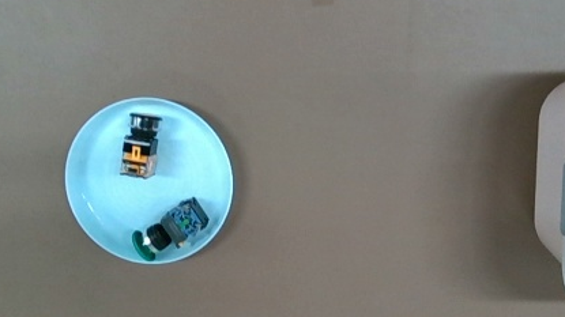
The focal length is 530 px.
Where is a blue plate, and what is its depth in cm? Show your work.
Pixel: (113, 206)
Endpoints: (66, 180), (232, 180)
Apparent size = 232 − 66 = 166 px
Real size ≈ 18.3 cm
Depth = focal length × real size ÷ apparent size = 530 × 18.3 ÷ 166 = 58.4 cm
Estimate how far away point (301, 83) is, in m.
0.573
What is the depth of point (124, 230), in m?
0.596
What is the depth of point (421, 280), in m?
0.596
